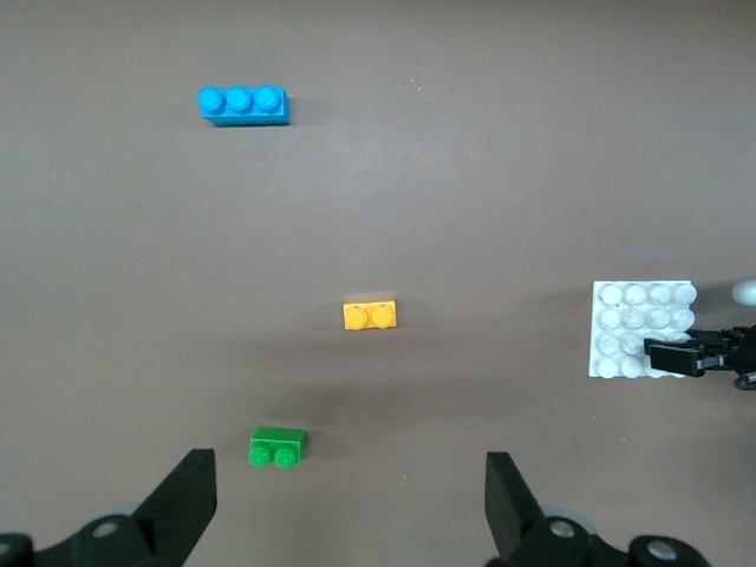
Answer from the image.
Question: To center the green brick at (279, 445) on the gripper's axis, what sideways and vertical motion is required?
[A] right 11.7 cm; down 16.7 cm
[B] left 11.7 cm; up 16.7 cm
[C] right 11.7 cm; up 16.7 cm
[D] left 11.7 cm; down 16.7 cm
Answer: [D] left 11.7 cm; down 16.7 cm

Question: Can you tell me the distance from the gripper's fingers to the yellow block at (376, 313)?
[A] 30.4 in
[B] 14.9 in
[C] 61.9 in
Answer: [B] 14.9 in

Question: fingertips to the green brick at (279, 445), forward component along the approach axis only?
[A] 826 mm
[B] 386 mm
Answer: [B] 386 mm

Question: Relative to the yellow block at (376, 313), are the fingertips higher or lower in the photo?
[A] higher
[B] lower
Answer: [B] lower

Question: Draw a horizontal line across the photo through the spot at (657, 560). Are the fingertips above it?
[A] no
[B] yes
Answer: [B] yes

